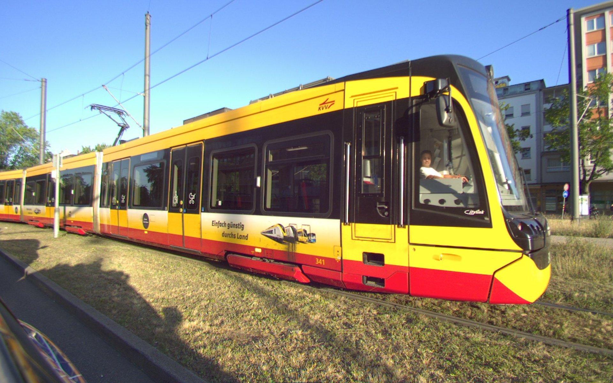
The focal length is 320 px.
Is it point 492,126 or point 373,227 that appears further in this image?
point 492,126

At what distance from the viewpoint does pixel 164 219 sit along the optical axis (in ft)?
26.0

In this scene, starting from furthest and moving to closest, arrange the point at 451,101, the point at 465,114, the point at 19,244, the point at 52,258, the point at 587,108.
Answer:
the point at 587,108 → the point at 19,244 → the point at 52,258 → the point at 465,114 → the point at 451,101

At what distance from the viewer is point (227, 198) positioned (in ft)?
25.5

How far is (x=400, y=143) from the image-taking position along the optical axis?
4.11 meters

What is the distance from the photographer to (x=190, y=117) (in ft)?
26.7

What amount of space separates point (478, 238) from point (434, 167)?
2.60 meters

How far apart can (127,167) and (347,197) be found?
808 cm

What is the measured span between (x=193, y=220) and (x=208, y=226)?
578 millimetres

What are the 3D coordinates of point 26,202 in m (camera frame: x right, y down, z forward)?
(-15.82, 0.69, 18.27)

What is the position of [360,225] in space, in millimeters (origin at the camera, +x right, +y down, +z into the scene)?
(794, 461, 4323)

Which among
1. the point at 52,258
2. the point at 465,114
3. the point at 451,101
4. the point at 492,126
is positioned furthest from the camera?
the point at 52,258

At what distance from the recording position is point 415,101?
3.97 meters

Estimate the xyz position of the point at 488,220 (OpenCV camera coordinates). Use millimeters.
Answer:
(2157, 333, 3673)

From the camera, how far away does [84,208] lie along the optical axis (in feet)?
40.2

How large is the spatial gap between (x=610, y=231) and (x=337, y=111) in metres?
13.5

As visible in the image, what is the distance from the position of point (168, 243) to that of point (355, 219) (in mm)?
5347

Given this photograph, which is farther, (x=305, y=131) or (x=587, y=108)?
(x=587, y=108)

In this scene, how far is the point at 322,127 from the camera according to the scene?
4.66m

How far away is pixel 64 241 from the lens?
1134 centimetres

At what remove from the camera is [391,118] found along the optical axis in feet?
13.5

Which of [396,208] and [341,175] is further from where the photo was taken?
[341,175]

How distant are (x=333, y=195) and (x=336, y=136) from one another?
0.83 meters
